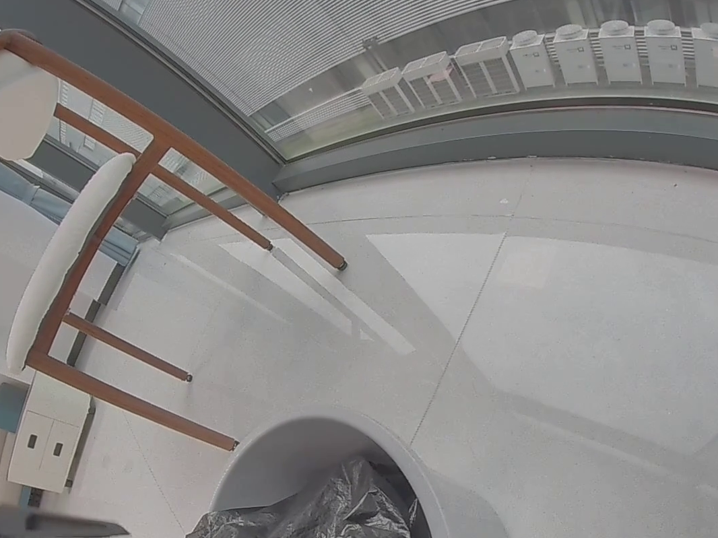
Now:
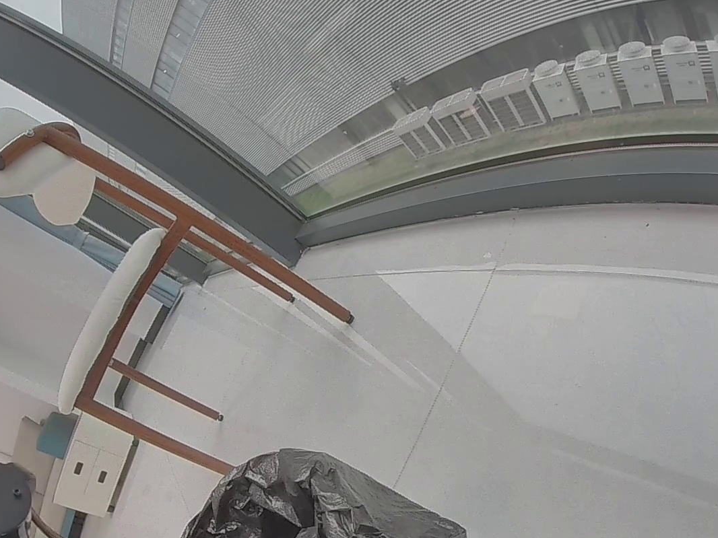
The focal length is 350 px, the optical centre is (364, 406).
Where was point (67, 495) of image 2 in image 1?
[22, 471]
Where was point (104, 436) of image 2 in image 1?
[58, 405]
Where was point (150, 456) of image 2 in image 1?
[109, 424]
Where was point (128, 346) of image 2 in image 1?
[83, 301]
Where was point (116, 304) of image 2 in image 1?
[76, 238]
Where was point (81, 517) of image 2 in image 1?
[37, 494]
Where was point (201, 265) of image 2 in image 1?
[160, 218]
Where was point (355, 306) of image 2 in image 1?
[343, 252]
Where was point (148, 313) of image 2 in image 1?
[102, 270]
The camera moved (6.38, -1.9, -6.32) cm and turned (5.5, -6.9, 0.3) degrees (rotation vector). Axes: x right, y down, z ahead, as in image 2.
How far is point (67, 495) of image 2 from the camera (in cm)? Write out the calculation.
In image 1: (22, 471)
Lens distortion: too large to triangulate
Estimated depth ≈ 157.2 cm
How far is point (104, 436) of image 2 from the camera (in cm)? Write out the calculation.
In image 1: (58, 405)
Lens distortion: too large to triangulate
Estimated depth ≈ 165.0 cm
